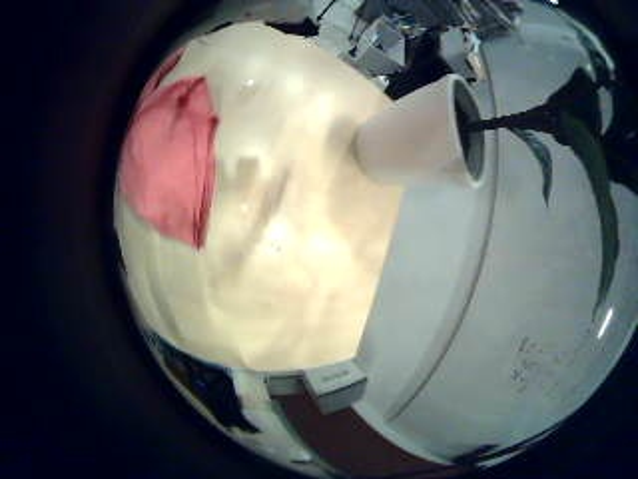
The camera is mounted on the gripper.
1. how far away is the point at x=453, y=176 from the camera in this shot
18.7 cm
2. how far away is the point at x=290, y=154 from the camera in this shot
21.9 cm
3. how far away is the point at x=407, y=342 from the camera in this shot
67.3 cm
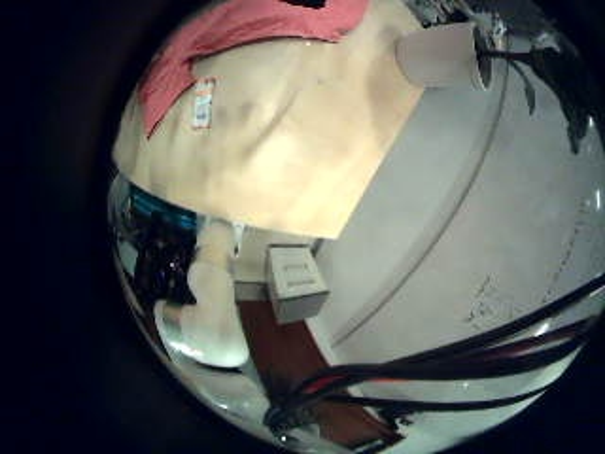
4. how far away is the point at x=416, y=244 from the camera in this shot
70.7 cm
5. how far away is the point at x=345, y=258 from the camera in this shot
102.6 cm
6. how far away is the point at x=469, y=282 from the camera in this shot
47.9 cm
